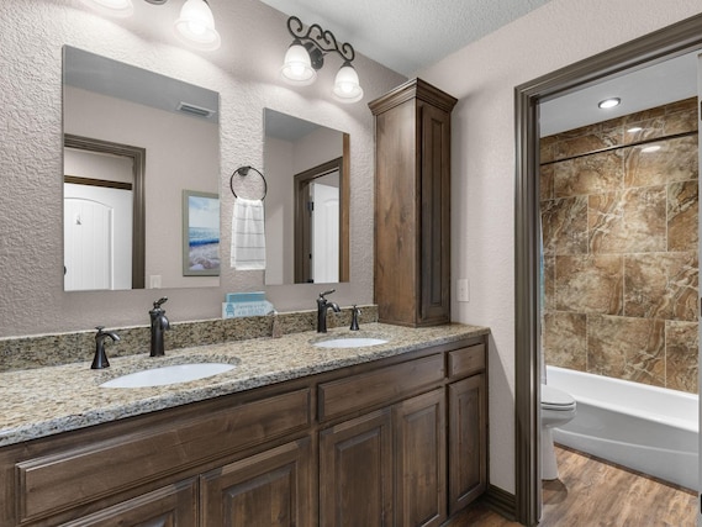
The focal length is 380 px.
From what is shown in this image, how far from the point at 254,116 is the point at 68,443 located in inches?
58.0

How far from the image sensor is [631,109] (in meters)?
2.88

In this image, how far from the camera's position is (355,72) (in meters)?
2.15

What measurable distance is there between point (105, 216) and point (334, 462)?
1.23 metres

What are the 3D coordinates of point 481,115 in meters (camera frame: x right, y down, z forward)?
(0.72, -0.82, 2.10)

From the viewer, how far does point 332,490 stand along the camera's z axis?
129cm

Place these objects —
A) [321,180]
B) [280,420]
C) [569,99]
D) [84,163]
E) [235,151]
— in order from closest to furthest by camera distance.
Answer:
[280,420], [84,163], [235,151], [321,180], [569,99]

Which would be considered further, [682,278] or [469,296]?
[682,278]

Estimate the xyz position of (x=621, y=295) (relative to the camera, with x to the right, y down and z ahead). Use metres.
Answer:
(2.16, 0.26, 3.03)

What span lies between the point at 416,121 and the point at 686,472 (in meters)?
2.49

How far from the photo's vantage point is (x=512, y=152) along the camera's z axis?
6.38ft

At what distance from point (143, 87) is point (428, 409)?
179cm

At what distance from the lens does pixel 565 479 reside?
2.25 metres

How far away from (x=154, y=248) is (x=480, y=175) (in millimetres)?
1663

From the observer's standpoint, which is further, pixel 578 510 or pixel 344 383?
pixel 578 510

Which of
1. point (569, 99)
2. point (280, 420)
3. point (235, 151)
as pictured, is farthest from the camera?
point (569, 99)

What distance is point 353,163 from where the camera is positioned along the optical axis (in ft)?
7.22

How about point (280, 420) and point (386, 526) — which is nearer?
point (280, 420)

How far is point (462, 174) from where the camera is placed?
2.18 metres

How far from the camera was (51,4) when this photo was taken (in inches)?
51.4

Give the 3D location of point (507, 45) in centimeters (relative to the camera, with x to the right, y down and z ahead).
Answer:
(83, -115, 200)

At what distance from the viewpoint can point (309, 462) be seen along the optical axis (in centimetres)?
123

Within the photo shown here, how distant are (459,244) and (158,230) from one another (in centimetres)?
156
